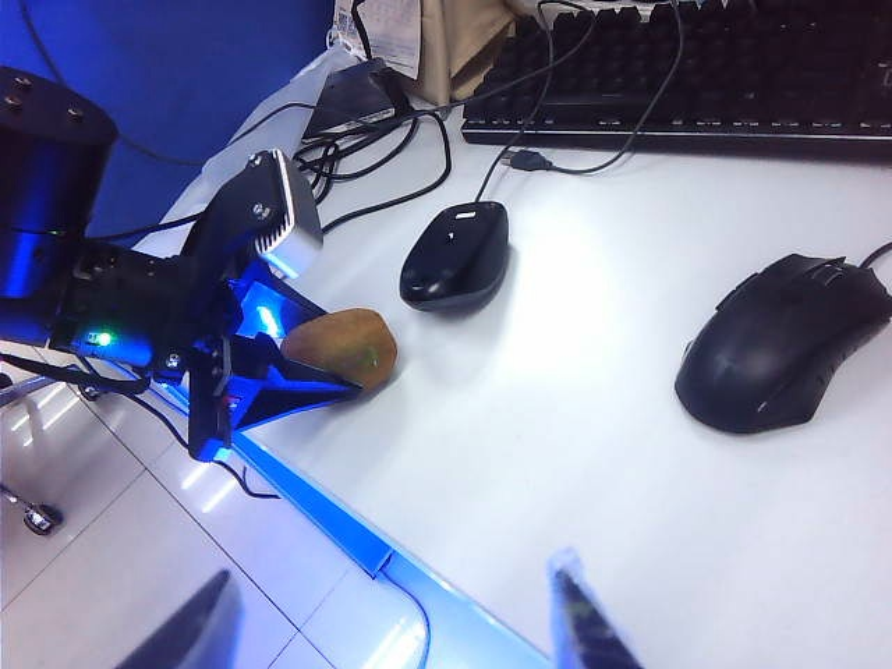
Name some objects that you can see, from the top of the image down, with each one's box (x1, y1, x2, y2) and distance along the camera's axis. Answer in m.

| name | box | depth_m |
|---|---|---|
| black keyboard | [463, 0, 892, 160] | 0.426 |
| brown paper bag | [406, 0, 514, 105] | 0.563 |
| black computer mouse | [400, 202, 509, 311] | 0.395 |
| black computer mouse | [675, 255, 892, 433] | 0.304 |

